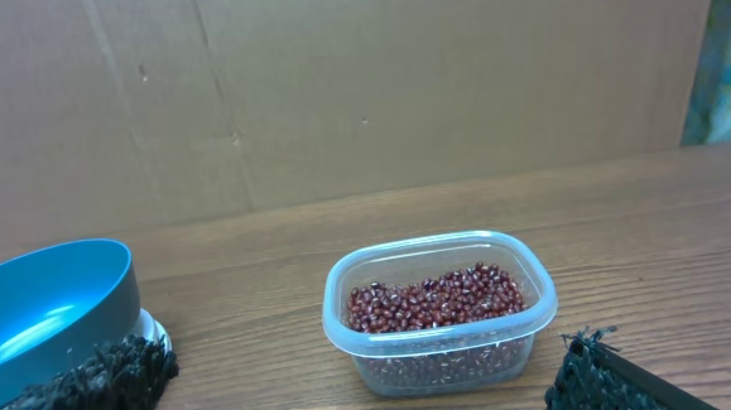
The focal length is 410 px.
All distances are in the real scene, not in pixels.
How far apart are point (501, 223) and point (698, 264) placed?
189mm

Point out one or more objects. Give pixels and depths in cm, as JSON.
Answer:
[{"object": "narrow greenish strip", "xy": [727, 59], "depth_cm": 57.1}]

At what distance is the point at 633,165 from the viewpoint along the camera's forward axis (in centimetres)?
58.2

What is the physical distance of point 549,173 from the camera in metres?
0.602

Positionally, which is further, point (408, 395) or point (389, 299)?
point (389, 299)

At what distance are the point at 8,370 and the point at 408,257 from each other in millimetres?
278

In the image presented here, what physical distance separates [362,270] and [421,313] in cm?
6.8

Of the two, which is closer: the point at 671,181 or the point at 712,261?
the point at 712,261

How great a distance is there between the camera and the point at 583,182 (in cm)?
56.0

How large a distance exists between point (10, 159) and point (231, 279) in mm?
420

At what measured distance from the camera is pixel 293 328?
0.381 m

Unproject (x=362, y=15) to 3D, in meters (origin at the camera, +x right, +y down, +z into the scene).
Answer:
(-0.003, -0.247, 0.536)

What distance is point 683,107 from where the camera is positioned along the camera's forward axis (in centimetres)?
59.7

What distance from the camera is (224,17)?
1.747 feet

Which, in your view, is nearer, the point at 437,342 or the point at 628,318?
the point at 437,342

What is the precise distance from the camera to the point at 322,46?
55.0cm

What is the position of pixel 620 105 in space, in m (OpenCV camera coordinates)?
(0.372, -0.145, 0.593)

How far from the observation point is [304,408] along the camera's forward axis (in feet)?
0.982
